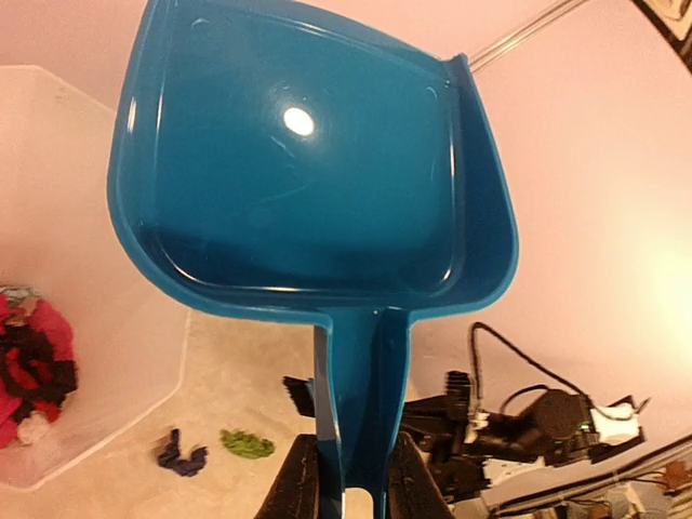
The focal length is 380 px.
**Question:** How far apart, point to point, are the dustpan at (303, 162) and the point at (536, 353)? Tell me briefly.
**Answer:** 0.824 metres or so.

**Question:** Depth estimate for the point at (657, 235), please. Tell me briefly.
**Answer:** I'd estimate 0.602 metres.

**Question:** Check which of the point at (162, 170) and the point at (461, 257) is farther from the camera. Tell me briefly.
**Answer:** The more distant is the point at (461, 257).

**Question:** how far away is the dustpan at (303, 162) from the camera in this shot
Tell me briefly.
**Answer:** I'd say 0.106 metres.

